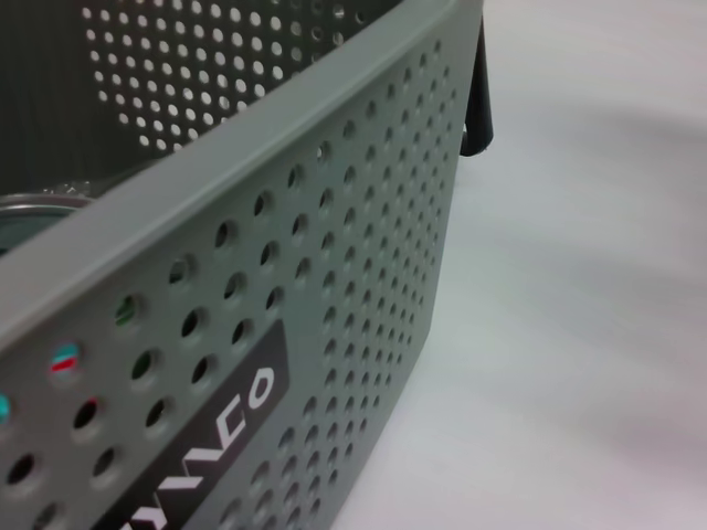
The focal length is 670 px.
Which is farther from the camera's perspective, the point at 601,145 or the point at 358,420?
the point at 601,145

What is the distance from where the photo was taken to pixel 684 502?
0.744ft

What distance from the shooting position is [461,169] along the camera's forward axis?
0.40 metres

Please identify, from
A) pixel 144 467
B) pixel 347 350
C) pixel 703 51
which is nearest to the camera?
pixel 144 467

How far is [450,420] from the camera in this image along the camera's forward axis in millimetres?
254

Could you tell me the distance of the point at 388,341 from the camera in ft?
0.69

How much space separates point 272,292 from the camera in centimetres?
12.5

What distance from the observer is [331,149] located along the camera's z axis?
5.00 inches

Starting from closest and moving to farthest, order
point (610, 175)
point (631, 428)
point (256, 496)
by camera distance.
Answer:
point (256, 496), point (631, 428), point (610, 175)

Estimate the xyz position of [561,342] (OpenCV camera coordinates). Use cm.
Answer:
(9.1, 3.1, 28.6)

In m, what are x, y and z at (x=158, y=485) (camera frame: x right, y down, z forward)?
(-0.030, 0.034, 0.107)

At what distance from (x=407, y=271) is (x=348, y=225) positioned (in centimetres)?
5.8

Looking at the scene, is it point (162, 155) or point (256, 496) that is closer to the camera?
point (256, 496)

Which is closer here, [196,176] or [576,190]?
[196,176]

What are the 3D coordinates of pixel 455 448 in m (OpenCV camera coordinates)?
(0.039, 0.065, 0.244)

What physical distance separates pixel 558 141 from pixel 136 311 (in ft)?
1.26

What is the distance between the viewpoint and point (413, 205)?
0.19 metres

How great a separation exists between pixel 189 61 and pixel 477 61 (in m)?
0.14

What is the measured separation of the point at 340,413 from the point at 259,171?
9.1 centimetres

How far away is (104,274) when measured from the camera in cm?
7.2

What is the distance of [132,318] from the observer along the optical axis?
0.09 meters

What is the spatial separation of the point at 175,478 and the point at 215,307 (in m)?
0.03

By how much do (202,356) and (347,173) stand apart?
0.05 metres
